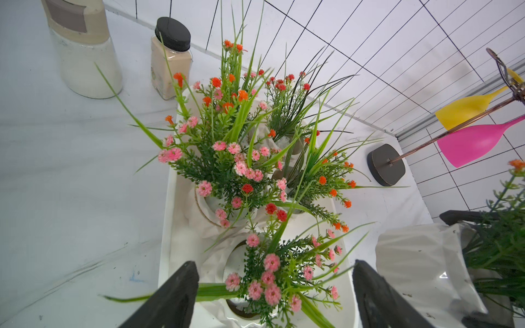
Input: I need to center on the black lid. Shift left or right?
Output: Looks like left.
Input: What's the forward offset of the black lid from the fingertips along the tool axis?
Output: Still 225 millimetres.
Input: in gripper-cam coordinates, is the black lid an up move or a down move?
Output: The answer is up.
